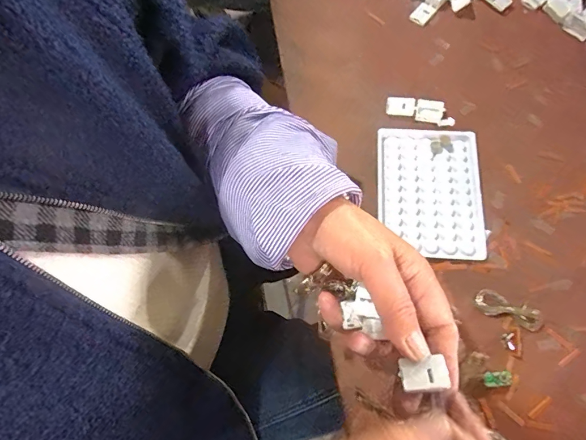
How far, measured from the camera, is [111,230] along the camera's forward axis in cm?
26.8

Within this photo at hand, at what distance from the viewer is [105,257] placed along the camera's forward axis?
0.269 metres

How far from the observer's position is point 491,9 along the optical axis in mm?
453

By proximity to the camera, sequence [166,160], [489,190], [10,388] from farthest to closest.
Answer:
[489,190], [166,160], [10,388]

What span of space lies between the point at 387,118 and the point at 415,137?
3.4cm

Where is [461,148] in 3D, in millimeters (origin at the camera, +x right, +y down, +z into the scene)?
(165, -70, 388)

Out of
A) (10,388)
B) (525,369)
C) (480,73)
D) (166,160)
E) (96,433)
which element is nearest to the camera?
(10,388)

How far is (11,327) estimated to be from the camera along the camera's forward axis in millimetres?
205

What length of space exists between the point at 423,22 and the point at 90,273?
16.88 inches

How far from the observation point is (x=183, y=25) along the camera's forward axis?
0.309 metres

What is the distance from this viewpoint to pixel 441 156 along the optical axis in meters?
0.384

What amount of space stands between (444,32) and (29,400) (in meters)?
0.494

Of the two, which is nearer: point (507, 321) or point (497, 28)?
point (507, 321)

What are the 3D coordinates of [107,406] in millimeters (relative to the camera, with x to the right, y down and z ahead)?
(-113, 113, 241)

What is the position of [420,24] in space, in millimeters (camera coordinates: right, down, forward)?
(146, -224, 453)

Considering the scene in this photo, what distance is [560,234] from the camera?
1.181 ft

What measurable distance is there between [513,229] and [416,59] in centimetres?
20.9

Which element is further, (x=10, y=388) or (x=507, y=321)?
(x=507, y=321)

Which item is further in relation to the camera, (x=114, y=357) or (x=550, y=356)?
(x=550, y=356)

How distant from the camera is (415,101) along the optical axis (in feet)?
1.324

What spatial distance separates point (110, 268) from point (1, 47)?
0.471ft

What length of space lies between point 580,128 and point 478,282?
192 mm

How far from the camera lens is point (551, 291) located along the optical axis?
0.339 m
